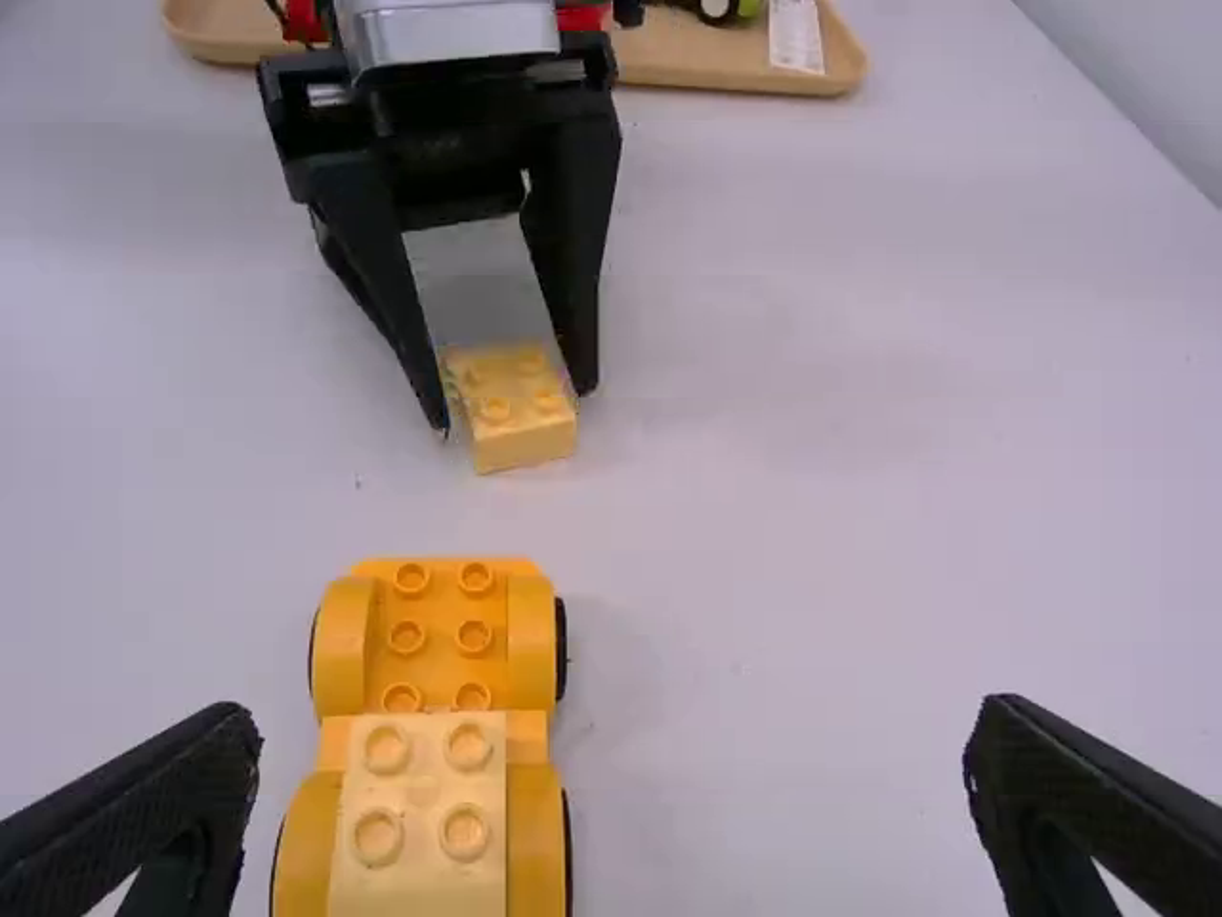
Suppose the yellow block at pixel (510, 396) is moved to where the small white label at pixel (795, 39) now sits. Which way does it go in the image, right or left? right
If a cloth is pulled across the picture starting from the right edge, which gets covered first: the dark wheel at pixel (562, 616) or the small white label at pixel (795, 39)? the small white label
